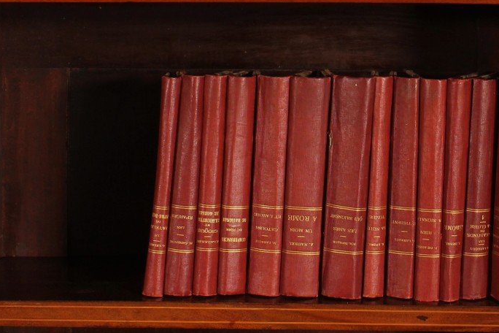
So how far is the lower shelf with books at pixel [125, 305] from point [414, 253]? 24.3 centimetres
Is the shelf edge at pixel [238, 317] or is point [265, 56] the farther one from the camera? point [265, 56]
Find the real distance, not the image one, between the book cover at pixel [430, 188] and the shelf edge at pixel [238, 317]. 19.0 centimetres
